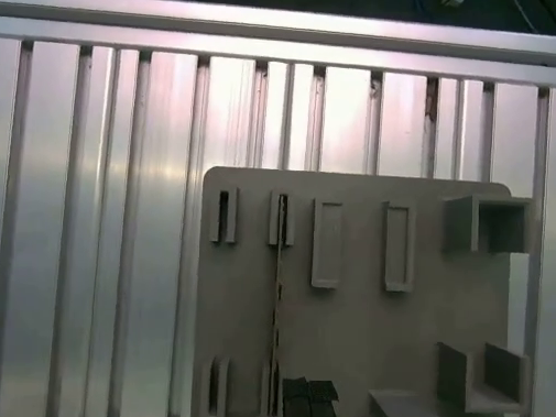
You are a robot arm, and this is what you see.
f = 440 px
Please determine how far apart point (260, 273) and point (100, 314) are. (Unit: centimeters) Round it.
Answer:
around 11 centimeters
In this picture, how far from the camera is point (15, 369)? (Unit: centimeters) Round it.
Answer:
around 28 centimeters
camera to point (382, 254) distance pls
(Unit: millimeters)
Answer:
around 285 millimeters
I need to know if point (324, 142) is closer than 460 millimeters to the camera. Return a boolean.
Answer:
true
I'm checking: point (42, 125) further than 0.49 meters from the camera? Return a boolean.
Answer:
false
